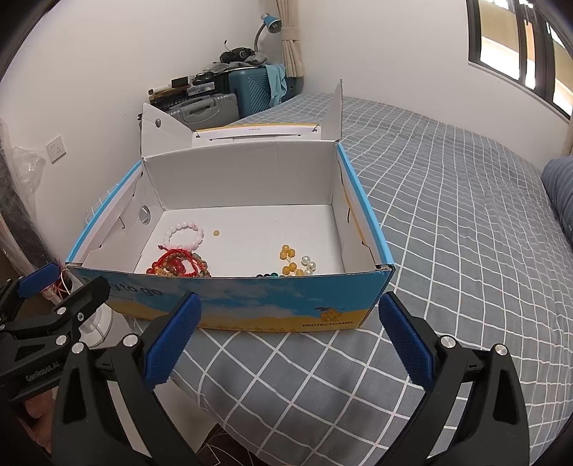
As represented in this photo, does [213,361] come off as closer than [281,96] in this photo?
Yes

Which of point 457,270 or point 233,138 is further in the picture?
point 233,138

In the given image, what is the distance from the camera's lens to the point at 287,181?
1.154 feet

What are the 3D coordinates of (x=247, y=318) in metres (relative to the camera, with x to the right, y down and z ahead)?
(-0.043, 0.080, 0.195)

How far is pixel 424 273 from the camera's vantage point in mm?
270

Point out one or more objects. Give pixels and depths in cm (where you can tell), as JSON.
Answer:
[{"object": "pale pink bead bracelet", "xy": [183, 233]}, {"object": "bed", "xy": [448, 215], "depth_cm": 37.8}, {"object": "single yellow bead", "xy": [216, 233], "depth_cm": 33.4}]

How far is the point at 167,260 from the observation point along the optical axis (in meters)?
0.282

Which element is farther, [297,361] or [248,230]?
[248,230]

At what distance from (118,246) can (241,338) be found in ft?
0.739

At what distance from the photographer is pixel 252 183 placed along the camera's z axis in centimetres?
35.4

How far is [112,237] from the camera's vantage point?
0.238 m

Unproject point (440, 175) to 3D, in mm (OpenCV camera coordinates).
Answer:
(434, -172, 526)

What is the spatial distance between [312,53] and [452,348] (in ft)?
4.855

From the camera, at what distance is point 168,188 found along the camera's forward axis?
1.149 feet

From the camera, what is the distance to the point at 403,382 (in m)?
0.168

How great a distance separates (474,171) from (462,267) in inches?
22.33

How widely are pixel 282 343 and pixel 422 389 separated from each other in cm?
16.4

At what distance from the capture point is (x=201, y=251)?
12.22 inches
